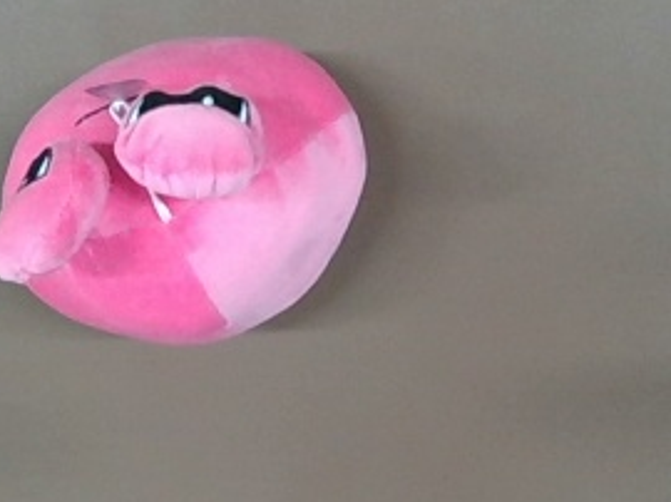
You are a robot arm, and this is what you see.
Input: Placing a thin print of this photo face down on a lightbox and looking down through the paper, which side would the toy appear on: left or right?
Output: right
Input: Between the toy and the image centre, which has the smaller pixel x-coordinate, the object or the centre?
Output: the object
